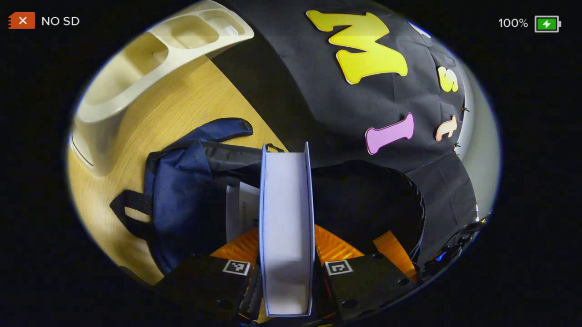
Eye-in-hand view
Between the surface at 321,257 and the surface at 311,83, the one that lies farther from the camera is the surface at 311,83.
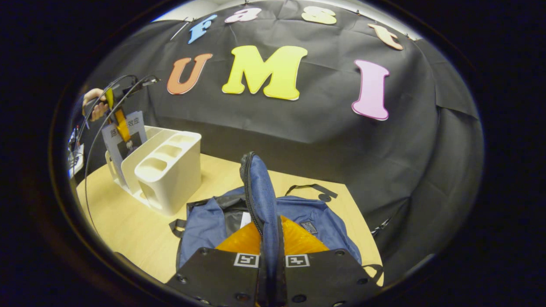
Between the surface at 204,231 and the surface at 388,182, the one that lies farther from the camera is the surface at 388,182.
